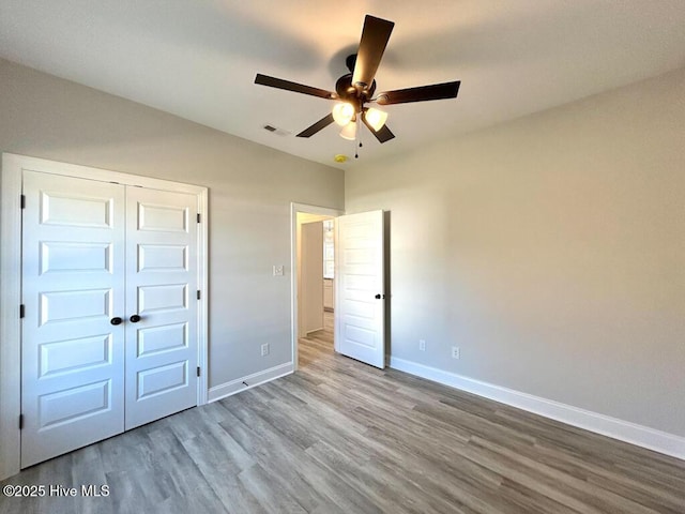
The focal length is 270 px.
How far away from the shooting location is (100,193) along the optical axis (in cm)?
220

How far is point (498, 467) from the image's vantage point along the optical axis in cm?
192

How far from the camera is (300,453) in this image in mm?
2068

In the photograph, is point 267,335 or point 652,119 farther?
point 267,335

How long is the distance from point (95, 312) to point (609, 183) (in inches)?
170

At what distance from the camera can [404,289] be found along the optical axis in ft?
11.7

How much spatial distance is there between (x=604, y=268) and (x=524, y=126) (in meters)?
1.47

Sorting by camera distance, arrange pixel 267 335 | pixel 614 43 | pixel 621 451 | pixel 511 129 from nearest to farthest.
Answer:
pixel 614 43, pixel 621 451, pixel 511 129, pixel 267 335

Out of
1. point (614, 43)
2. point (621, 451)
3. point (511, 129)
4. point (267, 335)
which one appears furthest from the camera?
point (267, 335)

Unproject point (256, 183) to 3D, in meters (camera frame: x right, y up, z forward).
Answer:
(-1.02, 0.86, 3.21)

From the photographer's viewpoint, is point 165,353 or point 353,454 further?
point 165,353

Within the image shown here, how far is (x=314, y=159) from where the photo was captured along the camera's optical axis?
3.74 meters

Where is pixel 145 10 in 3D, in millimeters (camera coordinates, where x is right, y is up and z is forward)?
(-1092, 1364, 1506)

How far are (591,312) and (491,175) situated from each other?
1.54 m

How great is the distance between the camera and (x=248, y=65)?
1.95 meters

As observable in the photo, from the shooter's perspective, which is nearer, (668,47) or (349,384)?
(668,47)

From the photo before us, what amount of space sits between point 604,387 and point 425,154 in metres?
2.82

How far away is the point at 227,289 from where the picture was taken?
9.71 ft

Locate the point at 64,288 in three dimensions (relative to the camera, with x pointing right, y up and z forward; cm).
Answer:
(-210, -24, 206)

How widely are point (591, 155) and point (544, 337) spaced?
165 cm

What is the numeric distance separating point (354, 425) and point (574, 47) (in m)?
3.24

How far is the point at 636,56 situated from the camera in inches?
73.0

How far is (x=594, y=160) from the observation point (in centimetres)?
230
